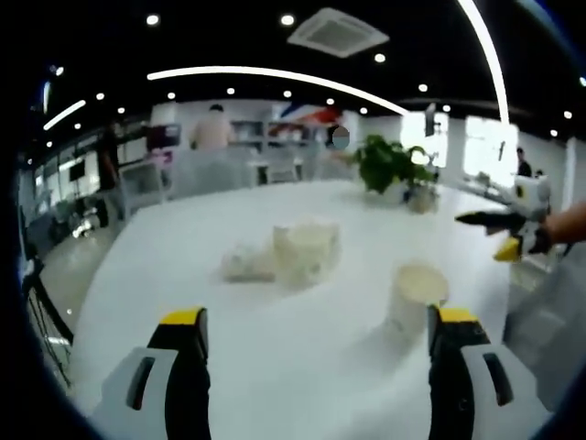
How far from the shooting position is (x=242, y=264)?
0.299 metres

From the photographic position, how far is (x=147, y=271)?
29.6 centimetres

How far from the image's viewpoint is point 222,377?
14.9cm

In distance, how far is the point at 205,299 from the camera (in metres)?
0.263

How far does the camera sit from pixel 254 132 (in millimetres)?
4635

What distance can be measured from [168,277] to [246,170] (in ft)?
2.824

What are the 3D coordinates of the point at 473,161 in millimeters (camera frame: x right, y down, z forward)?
(4359, -1737, 3725)

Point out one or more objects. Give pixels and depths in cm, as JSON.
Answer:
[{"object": "single paper cup", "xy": [416, 298], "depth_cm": 16.2}, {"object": "white worktop", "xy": [276, 348], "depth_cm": 19.8}]

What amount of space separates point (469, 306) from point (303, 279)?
305 mm

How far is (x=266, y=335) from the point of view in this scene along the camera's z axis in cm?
21.6

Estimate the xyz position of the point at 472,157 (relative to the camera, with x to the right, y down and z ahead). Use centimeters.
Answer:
(433.9, -186.3, 371.1)

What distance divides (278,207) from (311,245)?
0.469 metres

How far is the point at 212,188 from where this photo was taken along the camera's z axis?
951 mm

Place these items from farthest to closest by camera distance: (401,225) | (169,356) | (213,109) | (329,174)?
(213,109)
(329,174)
(401,225)
(169,356)

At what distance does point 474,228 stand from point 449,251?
328 millimetres

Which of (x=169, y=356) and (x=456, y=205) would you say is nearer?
(x=169, y=356)

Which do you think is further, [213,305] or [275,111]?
[275,111]

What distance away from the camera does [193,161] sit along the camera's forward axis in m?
0.866
